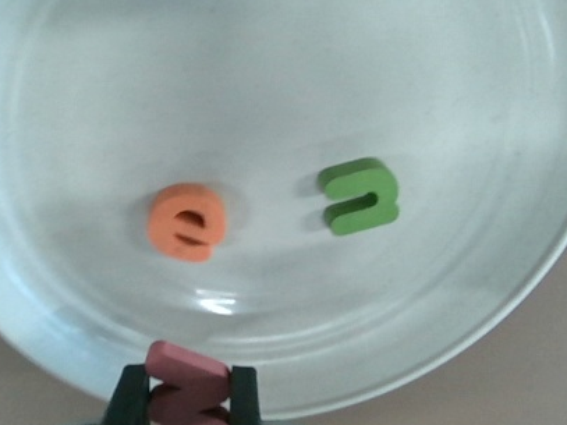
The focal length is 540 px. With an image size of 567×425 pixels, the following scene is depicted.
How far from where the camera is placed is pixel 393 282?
0.680 feet

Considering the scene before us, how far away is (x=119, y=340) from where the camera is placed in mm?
193

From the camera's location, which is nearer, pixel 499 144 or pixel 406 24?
pixel 406 24

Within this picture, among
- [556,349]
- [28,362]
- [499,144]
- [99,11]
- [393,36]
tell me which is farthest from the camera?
[556,349]

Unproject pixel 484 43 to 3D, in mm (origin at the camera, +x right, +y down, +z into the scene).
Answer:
(58, -50, 163)

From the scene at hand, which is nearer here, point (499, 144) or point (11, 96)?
point (11, 96)

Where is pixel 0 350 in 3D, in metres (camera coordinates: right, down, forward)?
(-0.110, 0.054, 0.200)

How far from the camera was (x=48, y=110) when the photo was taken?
0.150m

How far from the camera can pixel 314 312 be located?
210 mm

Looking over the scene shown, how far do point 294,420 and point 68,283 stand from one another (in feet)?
0.415

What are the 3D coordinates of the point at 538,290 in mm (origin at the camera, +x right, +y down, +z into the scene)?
(103, 32, 232)

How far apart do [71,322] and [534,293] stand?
7.20 inches

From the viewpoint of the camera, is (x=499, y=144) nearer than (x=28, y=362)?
Yes

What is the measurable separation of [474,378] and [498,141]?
0.124 meters

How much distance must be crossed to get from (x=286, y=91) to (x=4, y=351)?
14.8 centimetres

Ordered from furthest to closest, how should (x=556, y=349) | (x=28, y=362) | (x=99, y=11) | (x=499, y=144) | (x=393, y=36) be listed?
1. (x=556, y=349)
2. (x=28, y=362)
3. (x=499, y=144)
4. (x=393, y=36)
5. (x=99, y=11)

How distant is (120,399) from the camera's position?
5.32 inches

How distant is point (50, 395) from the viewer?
0.217m

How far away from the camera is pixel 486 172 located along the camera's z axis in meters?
0.186

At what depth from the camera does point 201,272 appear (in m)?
0.192

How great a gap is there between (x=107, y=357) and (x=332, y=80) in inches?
4.85

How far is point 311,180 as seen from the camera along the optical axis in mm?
181

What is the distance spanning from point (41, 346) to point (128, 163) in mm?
69
